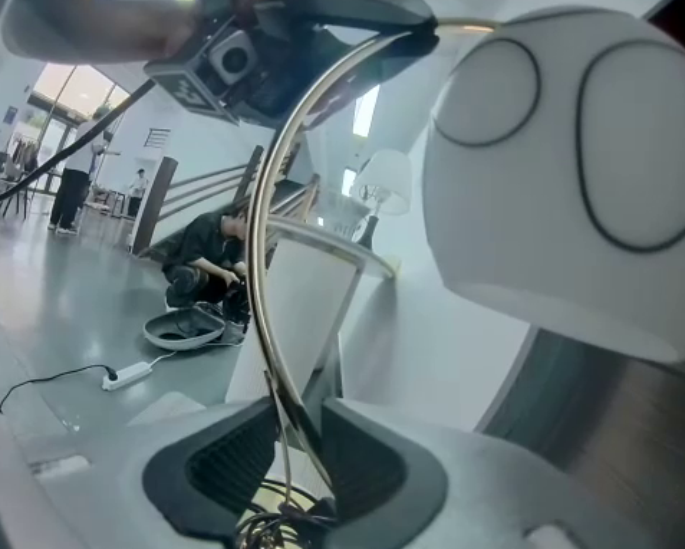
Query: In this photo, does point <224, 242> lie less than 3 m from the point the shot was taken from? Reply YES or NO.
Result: YES.
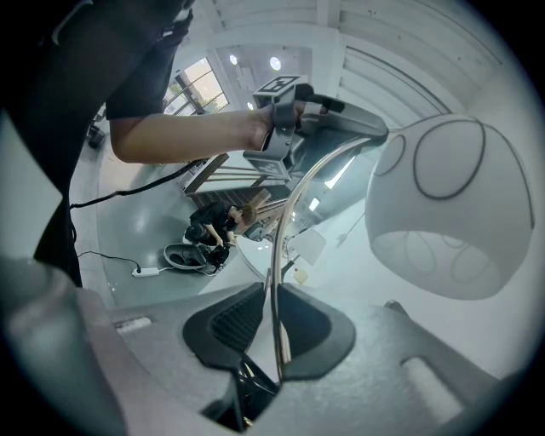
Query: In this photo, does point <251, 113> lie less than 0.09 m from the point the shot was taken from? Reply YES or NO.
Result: NO.
